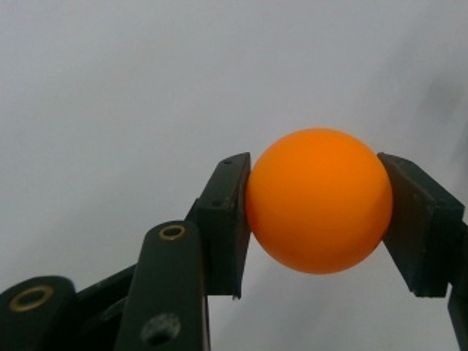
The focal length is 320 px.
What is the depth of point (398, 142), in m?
0.241
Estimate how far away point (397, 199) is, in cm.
8.9
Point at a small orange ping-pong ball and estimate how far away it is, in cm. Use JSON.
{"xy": [318, 186], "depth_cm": 8.0}
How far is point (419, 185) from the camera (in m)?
0.080
